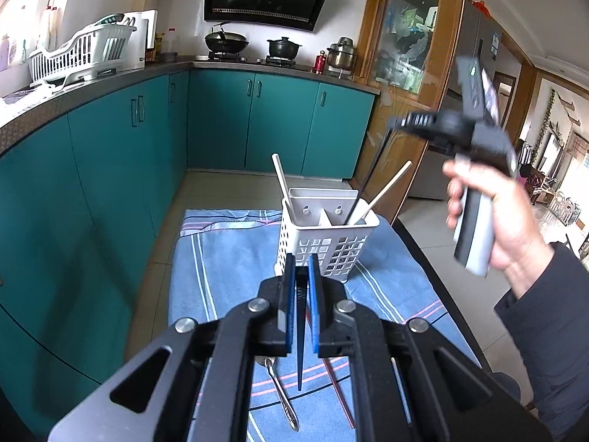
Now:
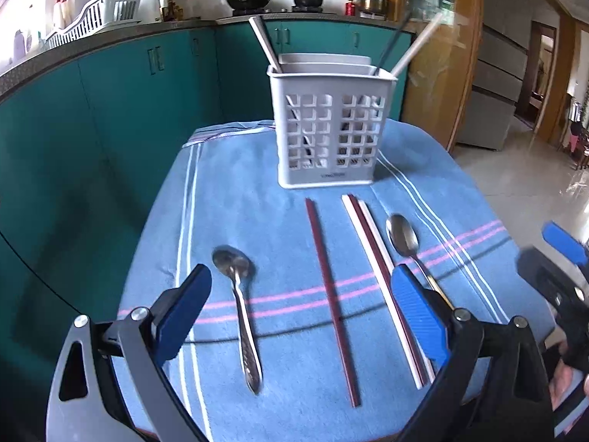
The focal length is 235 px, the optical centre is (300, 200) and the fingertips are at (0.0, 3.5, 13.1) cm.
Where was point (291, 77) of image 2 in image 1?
[306, 229]
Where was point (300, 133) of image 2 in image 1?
[303, 259]
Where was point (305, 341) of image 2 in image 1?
[318, 396]
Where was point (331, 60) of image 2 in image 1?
[328, 195]
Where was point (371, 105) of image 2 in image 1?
[357, 241]
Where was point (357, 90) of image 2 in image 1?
[349, 234]
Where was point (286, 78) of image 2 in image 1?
[302, 230]
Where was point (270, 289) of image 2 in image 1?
[290, 369]
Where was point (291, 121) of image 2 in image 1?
[298, 253]
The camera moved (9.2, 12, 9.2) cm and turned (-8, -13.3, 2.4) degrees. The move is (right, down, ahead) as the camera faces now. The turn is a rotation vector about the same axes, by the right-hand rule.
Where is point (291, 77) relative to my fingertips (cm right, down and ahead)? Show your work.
In image 1: (306, 229)
Lens distortion: too large to triangulate
Depth by eye ≈ 21.6 cm
Right of the camera ≈ -0.9 cm
Down from the camera ≈ -12.4 cm
From the fingertips = (right, down, depth) - fingertips = (-0.9, -12.4, 21.6) - (0.0, 3.5, 13.1) = (-0.9, -15.9, 8.5) cm
Between the fingers? no
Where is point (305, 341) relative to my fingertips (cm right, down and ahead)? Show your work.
In image 1: (318, 396)
Lens distortion: too large to triangulate
Depth by eye ≈ 17.4 cm
Right of the camera ≈ 0.4 cm
Down from the camera ≈ 12.0 cm
From the fingertips = (right, down, depth) - fingertips = (0.4, 12.0, 17.4) - (0.0, 3.5, 13.1) = (0.4, 8.5, 4.3) cm
Between the fingers? no
